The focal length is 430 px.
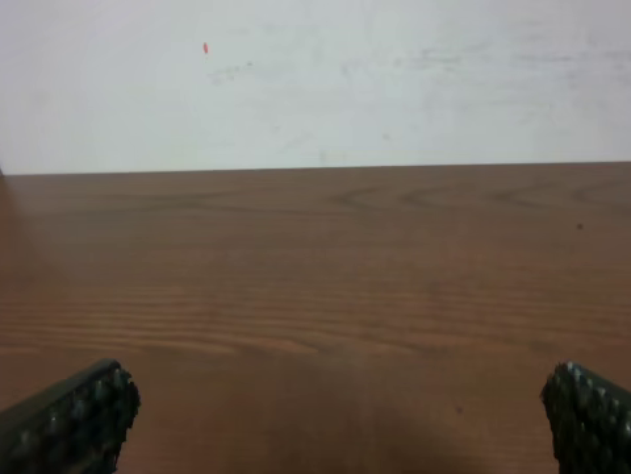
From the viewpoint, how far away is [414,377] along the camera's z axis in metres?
0.292

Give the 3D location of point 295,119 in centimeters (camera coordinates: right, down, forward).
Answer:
(-2.6, -15.9, 58.0)

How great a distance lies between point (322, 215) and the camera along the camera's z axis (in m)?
0.495

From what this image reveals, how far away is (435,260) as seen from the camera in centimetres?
40.4

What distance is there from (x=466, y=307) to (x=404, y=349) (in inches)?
2.80

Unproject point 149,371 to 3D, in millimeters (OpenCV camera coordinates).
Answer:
(-120, 98, 316)

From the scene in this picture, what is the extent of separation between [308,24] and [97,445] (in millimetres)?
527

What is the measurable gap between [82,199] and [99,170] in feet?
0.286

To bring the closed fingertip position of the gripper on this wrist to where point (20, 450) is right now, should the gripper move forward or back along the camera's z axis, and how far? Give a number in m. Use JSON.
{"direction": "back", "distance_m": 0.027}

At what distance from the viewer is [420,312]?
34.5 cm

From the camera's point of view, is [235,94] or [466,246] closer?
[466,246]

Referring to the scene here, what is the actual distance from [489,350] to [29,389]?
330mm

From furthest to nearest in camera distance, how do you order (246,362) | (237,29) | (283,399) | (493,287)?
(237,29)
(493,287)
(246,362)
(283,399)

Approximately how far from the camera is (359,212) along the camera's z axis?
0.492 metres

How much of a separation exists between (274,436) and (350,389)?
0.191ft

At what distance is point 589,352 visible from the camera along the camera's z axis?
29.5 cm

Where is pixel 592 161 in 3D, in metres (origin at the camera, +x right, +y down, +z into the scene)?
(0.390, -0.106, 0.573)

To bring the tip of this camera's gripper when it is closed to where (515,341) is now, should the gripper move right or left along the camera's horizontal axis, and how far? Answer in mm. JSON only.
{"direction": "right", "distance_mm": 146}

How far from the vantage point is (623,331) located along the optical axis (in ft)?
1.013

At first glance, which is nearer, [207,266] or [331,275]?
[331,275]

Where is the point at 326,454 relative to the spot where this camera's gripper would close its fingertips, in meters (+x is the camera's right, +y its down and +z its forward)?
(0.002, 0.094, 0.155)

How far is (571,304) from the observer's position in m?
0.338

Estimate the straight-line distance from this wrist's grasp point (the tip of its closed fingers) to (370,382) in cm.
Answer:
20.9

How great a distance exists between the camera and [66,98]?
593mm

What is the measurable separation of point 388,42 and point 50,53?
1.414 ft

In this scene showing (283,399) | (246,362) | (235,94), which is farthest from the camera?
(235,94)

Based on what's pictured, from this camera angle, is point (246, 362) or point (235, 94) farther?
point (235, 94)
